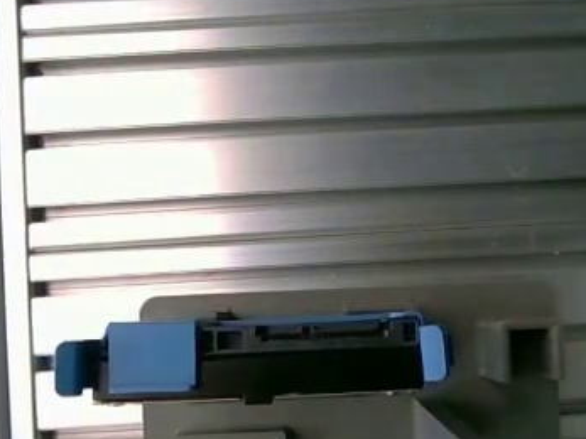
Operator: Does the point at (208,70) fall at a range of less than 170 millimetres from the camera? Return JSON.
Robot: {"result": false}
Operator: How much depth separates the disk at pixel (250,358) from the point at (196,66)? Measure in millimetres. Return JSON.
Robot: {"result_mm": 177}
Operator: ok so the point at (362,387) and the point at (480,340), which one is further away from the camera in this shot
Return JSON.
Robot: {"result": "point at (480,340)"}
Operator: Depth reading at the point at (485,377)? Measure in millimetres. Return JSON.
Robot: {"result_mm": 335}
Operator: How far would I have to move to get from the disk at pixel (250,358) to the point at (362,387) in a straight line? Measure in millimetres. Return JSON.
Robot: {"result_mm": 35}
